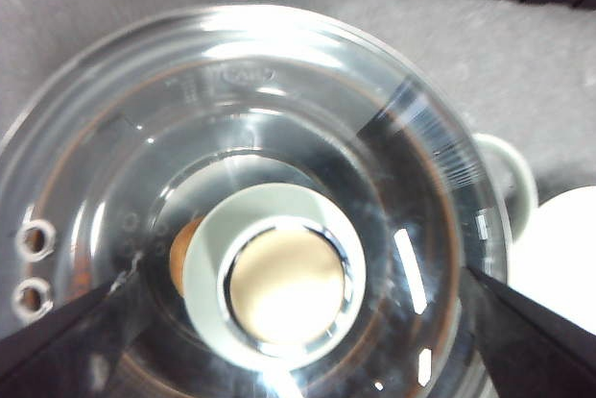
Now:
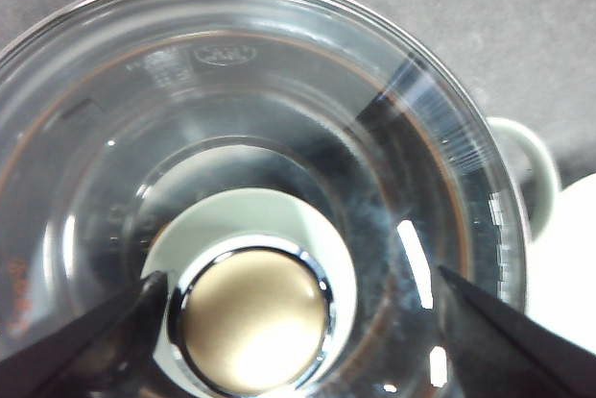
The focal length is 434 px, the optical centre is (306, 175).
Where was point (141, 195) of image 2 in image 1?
[164, 200]
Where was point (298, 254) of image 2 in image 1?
[323, 232]
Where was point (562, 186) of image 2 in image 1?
[539, 203]
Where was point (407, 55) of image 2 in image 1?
[406, 78]
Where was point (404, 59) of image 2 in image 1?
[403, 82]
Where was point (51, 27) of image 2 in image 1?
[110, 48]
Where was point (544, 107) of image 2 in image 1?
[524, 130]
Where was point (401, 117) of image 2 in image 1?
[399, 134]
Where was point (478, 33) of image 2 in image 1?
[465, 63]
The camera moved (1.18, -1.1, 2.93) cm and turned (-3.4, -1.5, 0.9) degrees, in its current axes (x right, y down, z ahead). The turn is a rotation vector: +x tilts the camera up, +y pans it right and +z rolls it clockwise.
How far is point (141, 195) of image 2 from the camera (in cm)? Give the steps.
In image 1: (164, 200)
Lens distortion: small
With the camera's turn undone = (164, 200) rotated by (3.4, 1.5, -0.9) degrees = (177, 176)
Parallax in x = 177 - 141 = 36 px
Pixels from centre = 177 - 306 = -129 px
Depth = (focal length · move right - pixels from centre · move ahead) / parallax = (434 · 1.18 - (-129) · 2.93) / 36 = (512.12 - (-377.97)) / 36 = 890.09 / 36 = 24.7 cm
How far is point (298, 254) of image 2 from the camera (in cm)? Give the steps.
In image 1: (323, 232)
Lens distortion: small
With the camera's turn undone = (323, 232) rotated by (3.4, 1.5, -0.9) degrees = (335, 206)
Parallax in y = 206 - 254 = -48 px
Pixels from centre = 206 - 175 = 31 px
Depth = (focal length · move down - pixels from centre · move ahead) / parallax = (434 · (-1.1) - 31 · 2.93) / (-48) = (-477.4 - 90.83) / (-48) = -568.23 / (-48) = 11.8 cm
